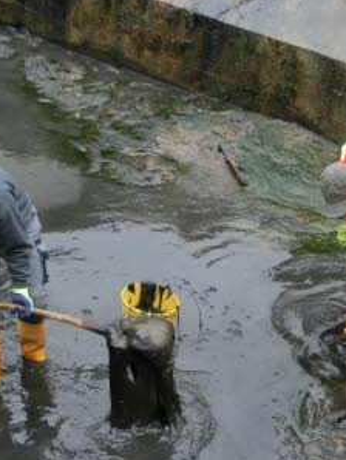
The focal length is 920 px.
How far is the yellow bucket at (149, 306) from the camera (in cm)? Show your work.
Endpoints: (120, 294), (179, 307)
Real size ≈ 38.5 cm
Size in pixels = √((179 − 120)² + (307 − 294)²) = 60 px
Depth = focal length × real size ÷ size in pixels = 920 × 38.5 ÷ 60 = 590.3 cm
